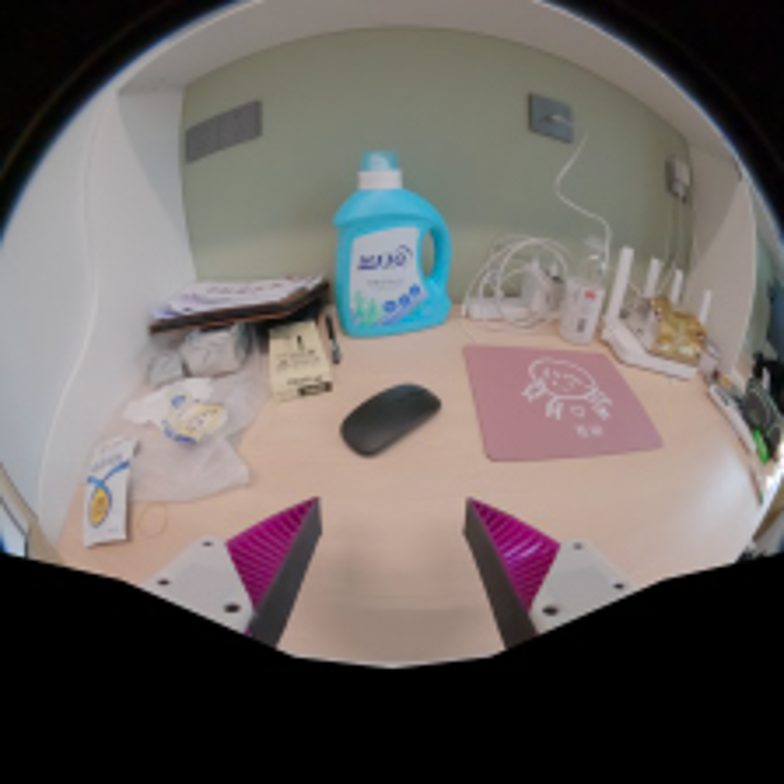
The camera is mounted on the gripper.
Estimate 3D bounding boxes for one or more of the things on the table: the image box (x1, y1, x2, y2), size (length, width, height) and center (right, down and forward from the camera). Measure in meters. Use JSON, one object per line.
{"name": "black computer mouse", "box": [340, 385, 441, 455], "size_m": [0.104, 0.051, 0.022], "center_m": [0.000, 0.027, 0.312]}

